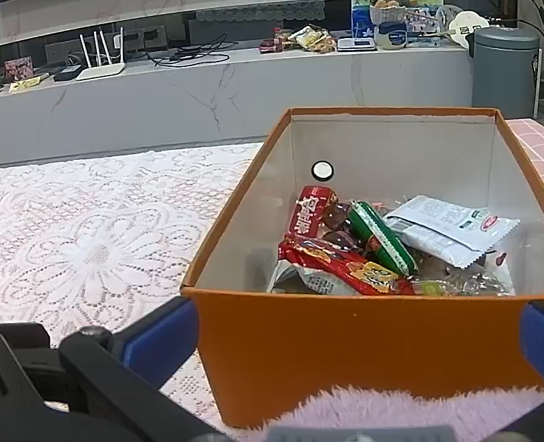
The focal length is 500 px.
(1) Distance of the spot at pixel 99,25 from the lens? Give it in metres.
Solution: Its depth is about 1.907 metres.
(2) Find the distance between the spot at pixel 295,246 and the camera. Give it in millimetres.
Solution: About 342 millimetres from the camera.
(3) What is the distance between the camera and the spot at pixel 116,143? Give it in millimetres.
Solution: Approximately 1907 millimetres.
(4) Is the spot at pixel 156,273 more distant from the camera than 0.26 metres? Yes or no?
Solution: Yes
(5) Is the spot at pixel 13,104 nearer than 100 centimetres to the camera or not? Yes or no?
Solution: No
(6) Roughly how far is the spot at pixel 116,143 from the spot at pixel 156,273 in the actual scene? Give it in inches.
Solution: Approximately 62.1 inches.
